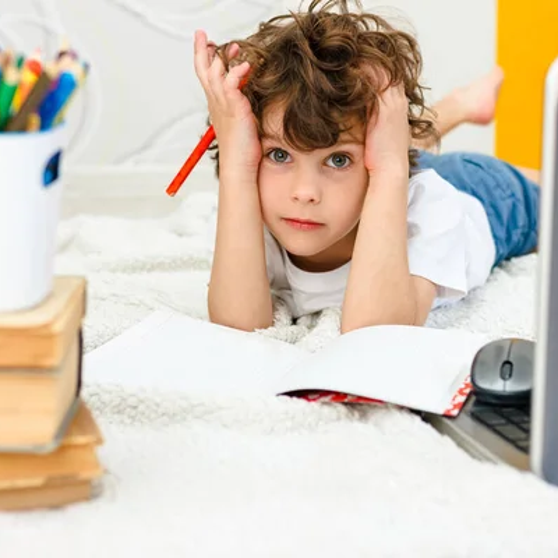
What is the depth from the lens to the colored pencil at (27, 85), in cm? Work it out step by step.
Edges: (41, 58), (11, 107)
Actual size across the line of sight ≈ 3.1 cm
Size in the image = √((41 − 11)² + (107 − 58)²) = 57 px
Focal length ≈ 1050 px
Depth = focal length × actual size ÷ size in the image = 1050 × 3.1 ÷ 57 = 57.1 cm
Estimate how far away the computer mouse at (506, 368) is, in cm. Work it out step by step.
Edges: (502, 338), (502, 404)
Actual size across the line of sight ≈ 4.7 cm
Size in the image = 404 − 338 = 66 px
Depth = focal length × actual size ÷ size in the image = 1050 × 4.7 ÷ 66 = 74.8 cm
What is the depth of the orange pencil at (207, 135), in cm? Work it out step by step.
Edges: (247, 80), (169, 196)
Actual size across the line of sight ≈ 14.4 cm
Size in the image = √((247 − 169)² + (196 − 80)²) = 140 px
Depth = focal length × actual size ÷ size in the image = 1050 × 14.4 ÷ 140 = 108.0 cm
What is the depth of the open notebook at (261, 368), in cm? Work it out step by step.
Edges: (89, 352), (470, 388)
Actual size across the line of sight ≈ 31.3 cm
Size in the image = √((470 − 89)² + (388 − 352)²) = 383 px
Depth = focal length × actual size ÷ size in the image = 1050 × 31.3 ÷ 383 = 85.8 cm
